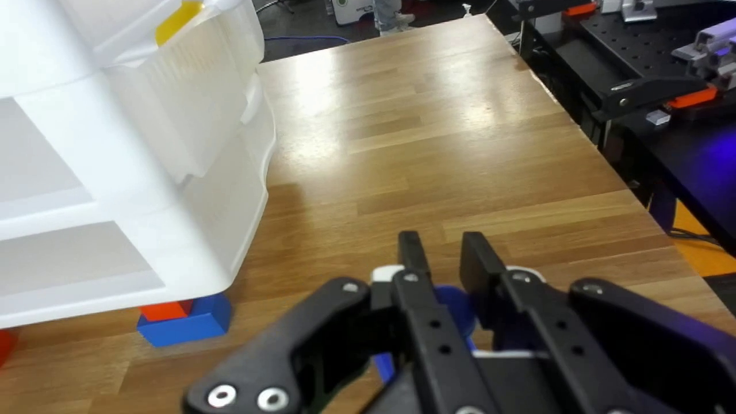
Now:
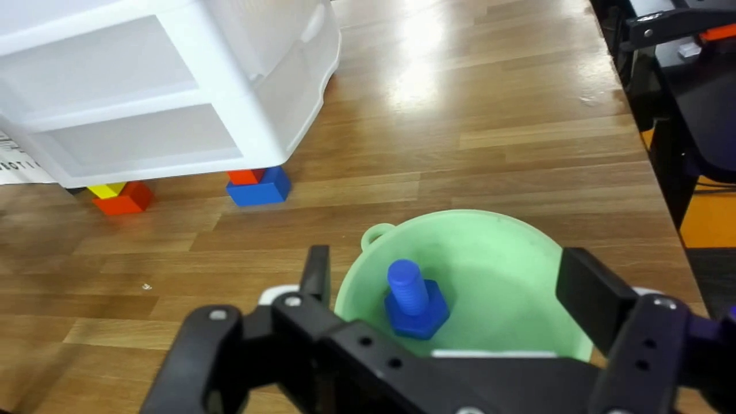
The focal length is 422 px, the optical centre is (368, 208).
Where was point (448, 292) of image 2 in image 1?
out of view
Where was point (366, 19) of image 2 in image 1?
[290, 87]
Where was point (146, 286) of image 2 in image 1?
out of view
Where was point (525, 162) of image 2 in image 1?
[531, 254]
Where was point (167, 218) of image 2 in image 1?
[40, 378]
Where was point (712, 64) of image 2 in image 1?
[683, 131]
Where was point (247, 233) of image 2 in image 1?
[174, 392]
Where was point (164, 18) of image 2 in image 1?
[28, 102]
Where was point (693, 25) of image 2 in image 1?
[661, 93]
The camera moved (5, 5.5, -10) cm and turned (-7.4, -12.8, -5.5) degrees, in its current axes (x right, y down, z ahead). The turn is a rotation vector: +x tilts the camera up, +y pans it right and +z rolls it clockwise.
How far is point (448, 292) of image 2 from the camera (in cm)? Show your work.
Same point in image 1: out of view, so can't triangulate
Depth ≈ 33.0 cm
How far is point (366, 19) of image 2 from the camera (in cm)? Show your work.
Same point in image 1: (290, 87)
Lens distortion: small
Without the rotation = (290, 87) rotated by (7.4, 12.8, 5.5) degrees = (399, 25)
Disparity in x = 399 - 366 = 33 px
Pixels from centre = 399 - 368 = 31 px
Depth = (focal length × move right - pixels from centre × move ahead) / disparity = (422 × 5 - 31 × (-10)) / 33 = (2110 - (-310)) / 33 = 2420 / 33 = 73.3 cm
